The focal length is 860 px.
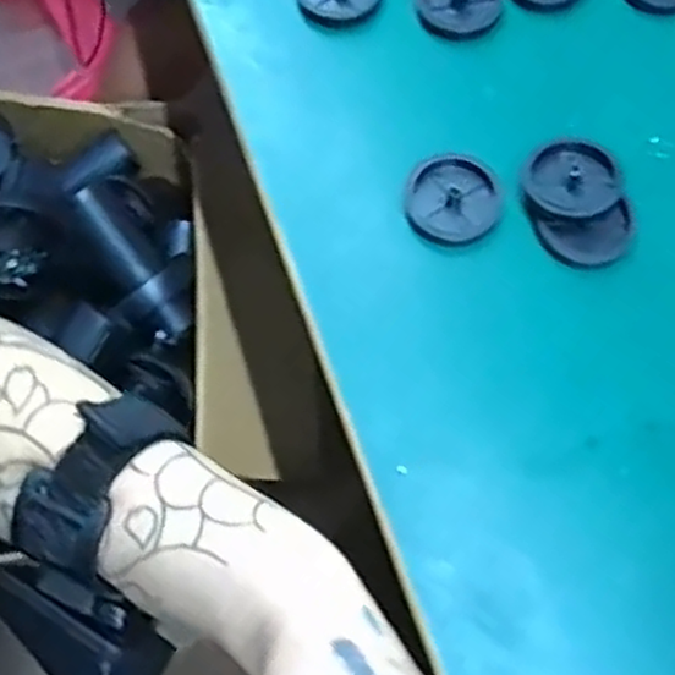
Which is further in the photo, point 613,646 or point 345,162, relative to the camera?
point 345,162

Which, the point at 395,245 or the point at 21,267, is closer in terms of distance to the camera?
the point at 395,245

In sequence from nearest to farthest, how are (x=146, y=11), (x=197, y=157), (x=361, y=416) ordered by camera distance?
(x=361, y=416), (x=197, y=157), (x=146, y=11)

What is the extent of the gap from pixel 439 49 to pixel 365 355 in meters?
0.200

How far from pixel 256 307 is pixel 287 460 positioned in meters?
0.156

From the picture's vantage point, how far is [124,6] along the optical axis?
1055 mm

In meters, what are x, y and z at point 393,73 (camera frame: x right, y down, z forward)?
(0.033, -0.158, 0.506)

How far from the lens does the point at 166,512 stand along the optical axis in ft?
0.885

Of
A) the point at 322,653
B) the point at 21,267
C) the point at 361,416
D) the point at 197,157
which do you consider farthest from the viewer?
the point at 197,157

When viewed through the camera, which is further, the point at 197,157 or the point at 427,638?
the point at 197,157

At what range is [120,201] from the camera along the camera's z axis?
0.890 m

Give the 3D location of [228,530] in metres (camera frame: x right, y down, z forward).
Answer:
(-0.033, 0.058, 0.264)

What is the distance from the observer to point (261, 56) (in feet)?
1.677

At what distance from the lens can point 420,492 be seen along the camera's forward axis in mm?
419

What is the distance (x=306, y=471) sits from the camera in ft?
2.809

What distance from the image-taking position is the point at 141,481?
27.7cm

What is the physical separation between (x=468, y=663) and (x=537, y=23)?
1.199 feet

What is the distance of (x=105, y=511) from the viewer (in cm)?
27.7

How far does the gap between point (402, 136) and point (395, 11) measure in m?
0.086

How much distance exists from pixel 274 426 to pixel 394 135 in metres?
0.436

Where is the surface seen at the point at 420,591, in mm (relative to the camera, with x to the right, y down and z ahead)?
(39, 118, 403)

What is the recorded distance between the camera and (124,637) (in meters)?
0.301

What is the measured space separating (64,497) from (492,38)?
0.373 m
